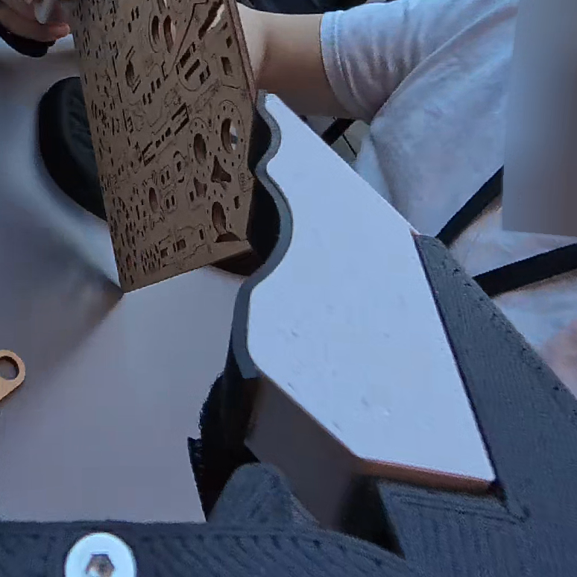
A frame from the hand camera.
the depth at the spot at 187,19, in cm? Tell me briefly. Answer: Approximately 17.7 centimetres.
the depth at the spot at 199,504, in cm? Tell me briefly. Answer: Approximately 27.4 centimetres.
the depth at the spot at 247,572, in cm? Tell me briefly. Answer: Approximately 5.7 centimetres.
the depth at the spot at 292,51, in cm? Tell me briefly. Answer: Approximately 55.5 centimetres.
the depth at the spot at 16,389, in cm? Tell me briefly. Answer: Approximately 23.0 centimetres.
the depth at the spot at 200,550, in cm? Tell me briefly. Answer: Approximately 5.7 centimetres.
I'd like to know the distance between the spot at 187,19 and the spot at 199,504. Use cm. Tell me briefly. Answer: Just about 19.7 centimetres.
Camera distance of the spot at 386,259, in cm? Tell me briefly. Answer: The spot at 386,259 sits about 9.5 centimetres away.
